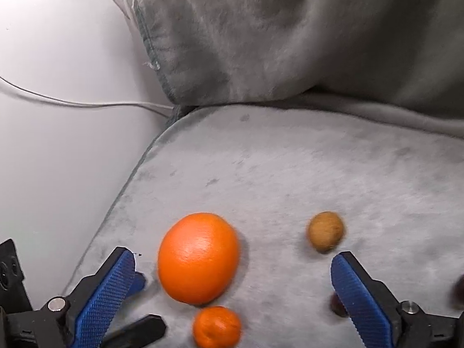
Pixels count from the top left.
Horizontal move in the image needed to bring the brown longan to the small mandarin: left.
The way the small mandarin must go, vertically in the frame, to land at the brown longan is up.
